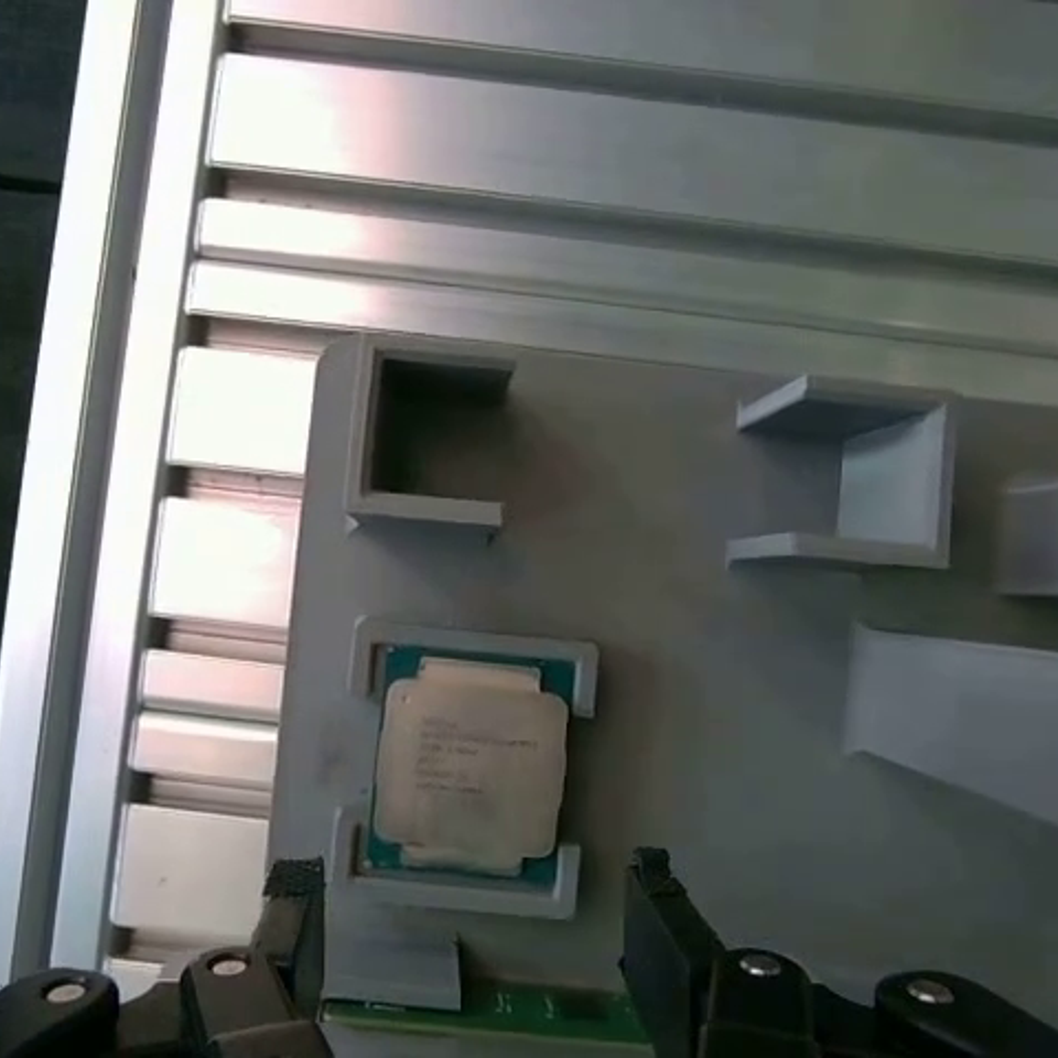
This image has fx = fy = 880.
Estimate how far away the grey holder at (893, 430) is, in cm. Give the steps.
Real size: about 3.9 cm
Edge pixels: (839, 565), (843, 380)
Size in pixels = sqrt((843 - 839)^2 + (565 - 380)^2) = 185 px
Distance = focal length * real size / size in pixels = 880 * 3.9 / 185 = 18.6 cm
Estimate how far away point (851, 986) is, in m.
0.215
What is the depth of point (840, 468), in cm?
22.1
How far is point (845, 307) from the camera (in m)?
0.230
